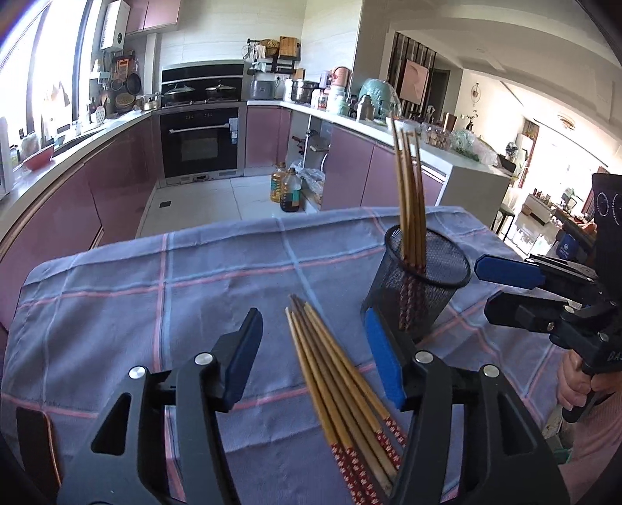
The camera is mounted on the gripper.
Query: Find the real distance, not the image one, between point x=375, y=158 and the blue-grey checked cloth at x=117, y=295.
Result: 41.6 inches
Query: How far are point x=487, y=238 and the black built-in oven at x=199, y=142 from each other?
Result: 90.7 inches
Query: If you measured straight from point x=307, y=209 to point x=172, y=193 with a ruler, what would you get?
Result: 51.0 inches
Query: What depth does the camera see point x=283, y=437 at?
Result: 5.4 inches
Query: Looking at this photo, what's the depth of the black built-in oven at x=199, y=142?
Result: 75.1 inches
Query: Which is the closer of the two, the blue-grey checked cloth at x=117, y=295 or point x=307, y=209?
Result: The blue-grey checked cloth at x=117, y=295
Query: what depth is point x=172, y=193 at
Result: 75.7 inches
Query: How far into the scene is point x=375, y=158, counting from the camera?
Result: 39.5 inches
